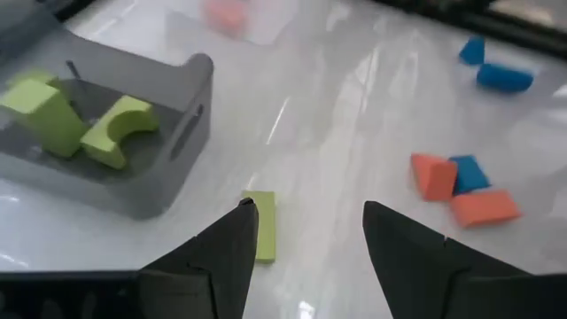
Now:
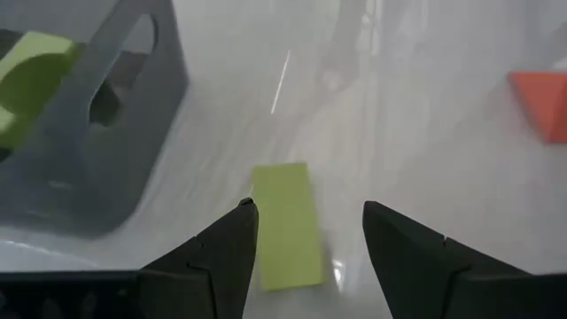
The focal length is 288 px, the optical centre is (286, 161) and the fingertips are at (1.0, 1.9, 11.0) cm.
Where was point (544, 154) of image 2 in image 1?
[423, 208]
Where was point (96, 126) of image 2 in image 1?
[169, 161]
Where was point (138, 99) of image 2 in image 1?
[188, 143]
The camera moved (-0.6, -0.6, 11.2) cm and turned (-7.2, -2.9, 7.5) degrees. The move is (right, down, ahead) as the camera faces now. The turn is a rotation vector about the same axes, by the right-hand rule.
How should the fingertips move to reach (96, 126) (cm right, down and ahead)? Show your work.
In image 1: (169, 161)
Lens distortion: small
With the camera's turn undone = (169, 161) rotated by (7.2, 2.9, -7.5) degrees = (184, 139)
Shift in x = 184 − 96 = 88 px
Pixels from centre = 184 − 286 = -102 px
Depth = (focal length × move right − pixels from centre × move ahead) ÷ shift = (288 × (-0.6) − (-102) × 11.2) ÷ 88 = (-172.8 − (-1142.4)) ÷ 88 = 969.6 ÷ 88 = 11.0 cm
Right of the camera ≈ -7.4 cm
Down from the camera ≈ -1.4 cm
Offset = (right, down, depth) − fingertips = (-7.4, -1.4, 11.0) − (1.0, 1.9, 11.0) = (-8.4, -3.3, 0.0) cm
Would the fingertips close on that exact spot? no
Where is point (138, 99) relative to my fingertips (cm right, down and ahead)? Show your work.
In image 1: (188, 143)
Lens distortion: small
With the camera's turn undone = (188, 143) rotated by (7.2, 2.9, -7.5) degrees = (199, 119)
Shift in x = 199 − 138 = 61 px
Pixels from centre = 199 − 286 = -87 px
Depth = (focal length × move right − pixels from centre × move ahead) ÷ shift = (288 × (-0.6) − (-87) × 11.2) ÷ 61 = (-172.8 − (-974.4)) ÷ 61 = 801.6 ÷ 61 = 13.1 cm
Right of the camera = (x − centre x) × depth ÷ focal length = (138 − 286) × 13.1 ÷ 288 = -6.7 cm
Down from the camera = (y − centre y) × depth ÷ focal length = (99 − 161) × 13.1 ÷ 288 = -2.8 cm
Offset = (right, down, depth) − fingertips = (-6.7, -2.8, 13.1) − (1.0, 1.9, 11.0) = (-7.7, -4.7, 2.1) cm
Would the fingertips close on that exact spot? no
